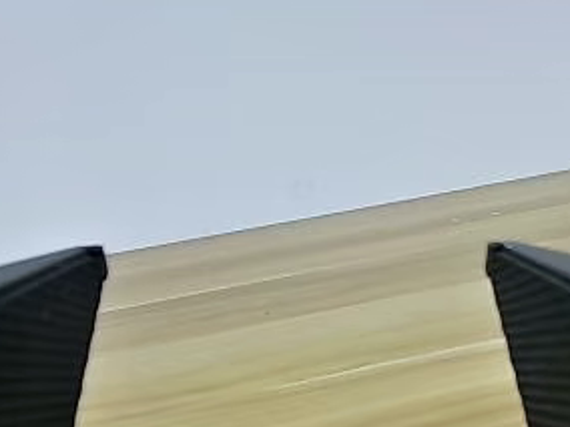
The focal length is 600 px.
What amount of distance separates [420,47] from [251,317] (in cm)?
38.3

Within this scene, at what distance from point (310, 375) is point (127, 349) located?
160 millimetres

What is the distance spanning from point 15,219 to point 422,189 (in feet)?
1.564

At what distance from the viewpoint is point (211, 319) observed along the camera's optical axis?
52.1 centimetres

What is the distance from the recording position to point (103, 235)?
68.7 cm

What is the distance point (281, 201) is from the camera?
2.357ft

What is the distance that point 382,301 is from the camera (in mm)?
511

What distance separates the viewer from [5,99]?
63.6 cm

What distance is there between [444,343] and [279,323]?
0.425ft

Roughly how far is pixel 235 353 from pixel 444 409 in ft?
0.522

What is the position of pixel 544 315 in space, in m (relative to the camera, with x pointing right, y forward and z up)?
(0.034, 0.082, -0.014)

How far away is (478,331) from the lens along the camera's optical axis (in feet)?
1.465

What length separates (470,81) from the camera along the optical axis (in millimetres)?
727

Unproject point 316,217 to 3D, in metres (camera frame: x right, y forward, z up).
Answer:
(0.038, 0.747, -0.005)

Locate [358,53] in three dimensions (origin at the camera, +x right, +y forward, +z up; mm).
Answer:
(81, 696, 180)

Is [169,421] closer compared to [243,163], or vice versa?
[169,421]

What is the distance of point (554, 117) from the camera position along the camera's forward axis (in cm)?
75.6

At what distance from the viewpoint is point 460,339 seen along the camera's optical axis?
0.440 m

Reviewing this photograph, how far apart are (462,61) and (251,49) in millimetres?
244

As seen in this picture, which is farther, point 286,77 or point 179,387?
point 286,77

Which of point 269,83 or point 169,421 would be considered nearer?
point 169,421
